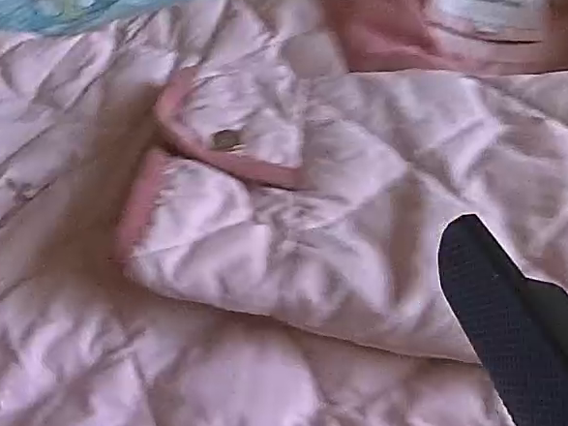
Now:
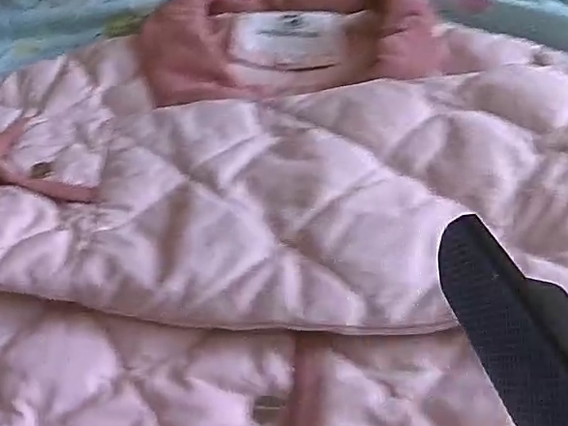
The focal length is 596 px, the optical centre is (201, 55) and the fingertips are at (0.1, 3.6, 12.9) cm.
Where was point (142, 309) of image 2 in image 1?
[364, 333]
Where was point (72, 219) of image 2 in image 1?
[270, 209]
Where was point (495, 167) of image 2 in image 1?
out of view
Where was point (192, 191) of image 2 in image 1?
[420, 184]
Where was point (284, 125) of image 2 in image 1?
[512, 110]
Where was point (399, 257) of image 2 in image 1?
out of view
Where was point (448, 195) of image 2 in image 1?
out of view
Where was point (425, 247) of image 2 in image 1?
out of view
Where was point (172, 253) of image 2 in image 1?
[405, 264]
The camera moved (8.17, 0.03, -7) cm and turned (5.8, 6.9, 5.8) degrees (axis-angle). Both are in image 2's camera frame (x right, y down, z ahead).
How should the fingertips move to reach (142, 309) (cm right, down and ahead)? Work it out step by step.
Match in image 1: (364, 333)
Lens distortion: too large to triangulate
Depth by eye ≈ 27.9 cm
Right of the camera ≈ -2.9 cm
Down from the camera ≈ 12.7 cm
Offset = (right, down, depth) - fingertips = (-2.9, 12.7, 27.9) - (0.1, 3.6, 12.9) = (-3.0, 9.1, 15.0) cm
Between the fingers? no
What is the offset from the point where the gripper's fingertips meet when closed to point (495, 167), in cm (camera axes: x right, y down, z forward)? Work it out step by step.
Match in image 1: out of view, so can't triangulate
Depth by eye ≈ 30.7 cm
Right of the camera ≈ 16.9 cm
Down from the camera ≈ 6.4 cm
Offset = (right, down, depth) - fingertips = (16.9, 6.4, 30.7) - (0.1, 3.6, 12.9) = (16.8, 2.8, 17.8) cm
Between the fingers? no
